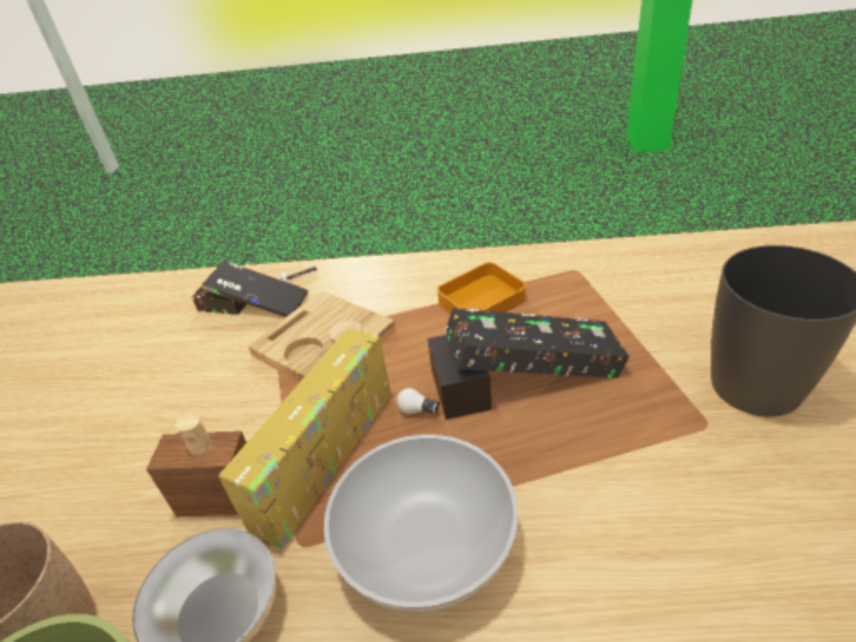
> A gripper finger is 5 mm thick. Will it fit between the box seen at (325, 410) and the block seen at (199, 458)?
yep
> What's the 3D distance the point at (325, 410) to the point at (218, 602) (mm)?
142
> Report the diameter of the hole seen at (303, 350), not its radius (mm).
37
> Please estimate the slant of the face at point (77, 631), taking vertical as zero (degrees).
1
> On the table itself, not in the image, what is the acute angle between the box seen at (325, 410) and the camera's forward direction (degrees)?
31
